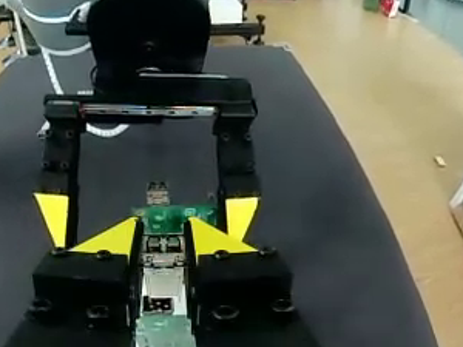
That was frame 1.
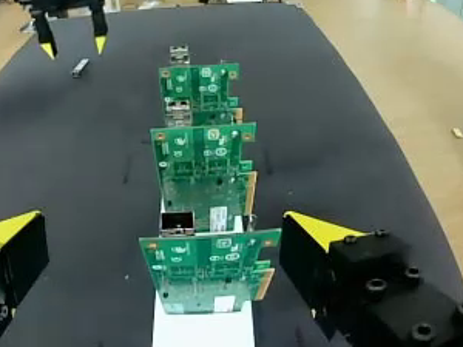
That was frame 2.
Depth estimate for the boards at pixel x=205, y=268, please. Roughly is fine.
17 cm
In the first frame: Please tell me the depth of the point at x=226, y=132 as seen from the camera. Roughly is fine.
18 cm
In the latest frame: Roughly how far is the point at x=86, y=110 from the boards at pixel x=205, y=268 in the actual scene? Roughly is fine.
37 cm
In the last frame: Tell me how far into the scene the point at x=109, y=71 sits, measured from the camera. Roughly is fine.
51 cm
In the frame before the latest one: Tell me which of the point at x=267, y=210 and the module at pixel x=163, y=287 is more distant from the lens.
the point at x=267, y=210
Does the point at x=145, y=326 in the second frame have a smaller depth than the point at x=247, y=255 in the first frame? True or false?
false
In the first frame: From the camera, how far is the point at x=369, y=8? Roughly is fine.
328 cm
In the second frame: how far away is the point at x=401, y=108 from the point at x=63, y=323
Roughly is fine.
183 cm
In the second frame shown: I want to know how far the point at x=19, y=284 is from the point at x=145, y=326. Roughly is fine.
20 cm
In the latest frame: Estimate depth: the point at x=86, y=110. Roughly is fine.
44 cm
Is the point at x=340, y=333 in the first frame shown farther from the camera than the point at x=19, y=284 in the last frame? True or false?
true
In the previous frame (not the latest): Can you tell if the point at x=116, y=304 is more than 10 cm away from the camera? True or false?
false
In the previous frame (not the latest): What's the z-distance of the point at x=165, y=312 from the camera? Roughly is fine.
16 cm
